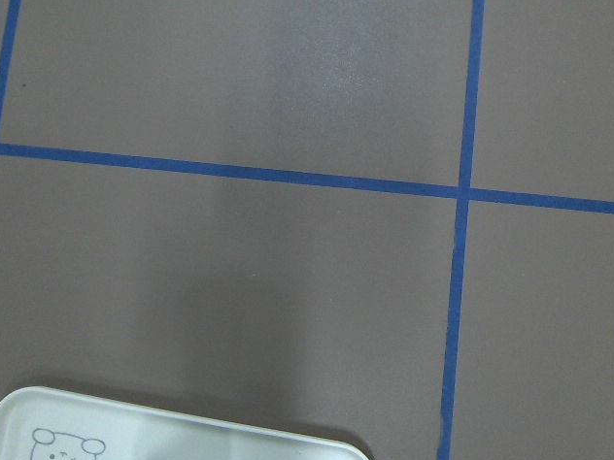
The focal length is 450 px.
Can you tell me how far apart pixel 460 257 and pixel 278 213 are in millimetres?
155

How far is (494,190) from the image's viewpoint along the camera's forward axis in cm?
37.2

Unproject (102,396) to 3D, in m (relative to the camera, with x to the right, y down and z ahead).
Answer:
(-0.167, 0.137, 0.367)

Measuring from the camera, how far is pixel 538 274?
0.367 m

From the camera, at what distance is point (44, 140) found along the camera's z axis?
0.380 metres

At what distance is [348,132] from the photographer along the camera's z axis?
0.377 meters

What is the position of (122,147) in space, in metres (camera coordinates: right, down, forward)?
(-0.156, -0.070, 0.379)

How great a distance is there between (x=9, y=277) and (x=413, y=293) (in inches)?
13.26

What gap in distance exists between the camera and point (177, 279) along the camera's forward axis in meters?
0.372

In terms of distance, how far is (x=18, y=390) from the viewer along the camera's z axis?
35.8 centimetres

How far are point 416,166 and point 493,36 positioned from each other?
0.130m

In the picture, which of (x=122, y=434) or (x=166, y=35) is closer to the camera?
(x=122, y=434)

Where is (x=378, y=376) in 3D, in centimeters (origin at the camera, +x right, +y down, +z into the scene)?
(5.8, 11.9, 36.4)

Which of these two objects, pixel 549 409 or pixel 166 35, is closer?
pixel 549 409

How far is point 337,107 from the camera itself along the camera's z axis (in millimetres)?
378

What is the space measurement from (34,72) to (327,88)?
0.253m

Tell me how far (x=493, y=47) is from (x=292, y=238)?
0.770ft

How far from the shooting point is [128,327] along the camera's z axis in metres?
0.370

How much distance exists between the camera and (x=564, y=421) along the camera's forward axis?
36.0cm

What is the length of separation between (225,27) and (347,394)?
1.065 ft
